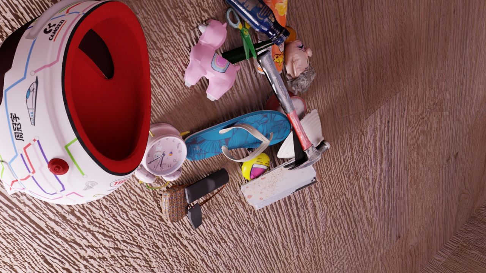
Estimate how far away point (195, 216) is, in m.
0.937
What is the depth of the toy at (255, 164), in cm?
100.5
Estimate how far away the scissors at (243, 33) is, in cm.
77.5
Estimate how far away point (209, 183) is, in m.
0.908
